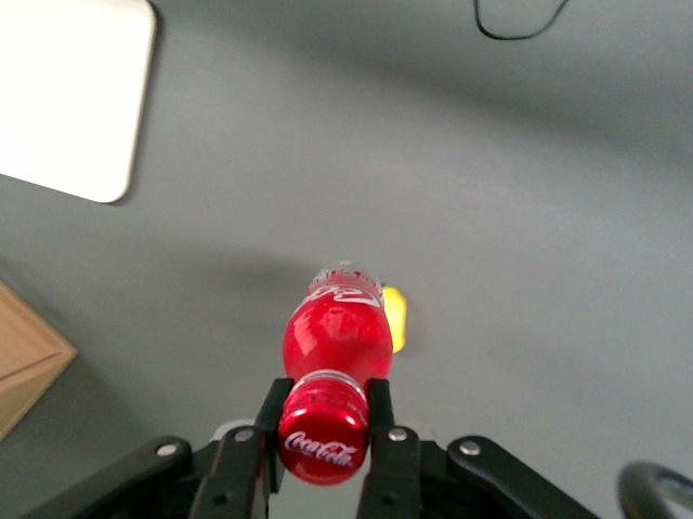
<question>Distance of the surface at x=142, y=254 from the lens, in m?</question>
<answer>Approx. 0.565 metres.</answer>
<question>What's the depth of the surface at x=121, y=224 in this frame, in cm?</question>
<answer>Approx. 56.1 centimetres.</answer>
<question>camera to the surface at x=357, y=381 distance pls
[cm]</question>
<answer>Approx. 14.8 centimetres.</answer>
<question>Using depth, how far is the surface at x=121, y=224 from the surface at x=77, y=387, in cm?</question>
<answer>Approx. 25.5 centimetres.</answer>
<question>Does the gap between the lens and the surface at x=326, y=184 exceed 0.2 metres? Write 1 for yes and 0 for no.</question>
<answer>1</answer>
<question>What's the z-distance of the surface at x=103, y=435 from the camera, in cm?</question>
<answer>Approx. 61.3 centimetres.</answer>
